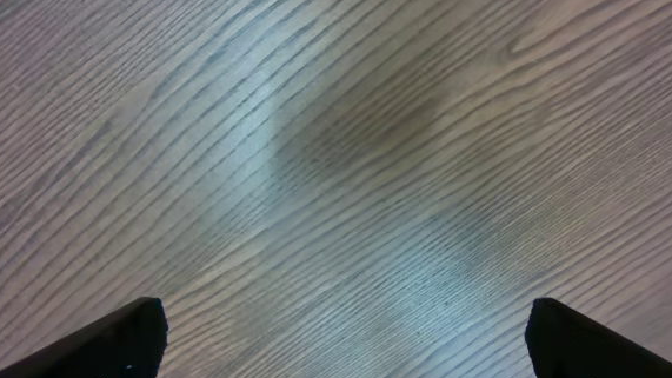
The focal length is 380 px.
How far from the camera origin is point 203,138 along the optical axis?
26.1cm

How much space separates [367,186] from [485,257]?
0.358 feet

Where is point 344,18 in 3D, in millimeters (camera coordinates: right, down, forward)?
(5, -110, 244)

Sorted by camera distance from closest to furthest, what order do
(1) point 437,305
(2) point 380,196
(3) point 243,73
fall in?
1. (3) point 243,73
2. (2) point 380,196
3. (1) point 437,305

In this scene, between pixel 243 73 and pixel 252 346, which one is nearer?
pixel 243 73

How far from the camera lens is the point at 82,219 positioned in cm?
27.3

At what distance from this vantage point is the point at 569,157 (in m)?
0.276

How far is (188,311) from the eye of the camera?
0.970 feet

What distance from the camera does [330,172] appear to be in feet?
0.889

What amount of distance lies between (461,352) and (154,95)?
0.306 metres

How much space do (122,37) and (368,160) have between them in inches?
7.06

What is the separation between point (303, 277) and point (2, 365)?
24.5 centimetres

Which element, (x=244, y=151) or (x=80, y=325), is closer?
(x=244, y=151)

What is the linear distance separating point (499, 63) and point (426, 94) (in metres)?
0.054

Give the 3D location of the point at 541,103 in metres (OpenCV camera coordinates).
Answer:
(0.145, -0.061, 0.264)

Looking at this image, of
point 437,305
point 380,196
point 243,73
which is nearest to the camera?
point 243,73

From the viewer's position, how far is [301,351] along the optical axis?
1.015ft

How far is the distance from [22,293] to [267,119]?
227 millimetres

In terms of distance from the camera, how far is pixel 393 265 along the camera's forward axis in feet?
0.960

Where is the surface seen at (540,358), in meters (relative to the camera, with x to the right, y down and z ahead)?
(0.048, 0.040, 0.089)

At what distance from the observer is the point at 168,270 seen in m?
0.286

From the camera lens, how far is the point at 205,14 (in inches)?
9.44

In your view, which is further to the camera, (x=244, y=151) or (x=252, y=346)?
(x=252, y=346)
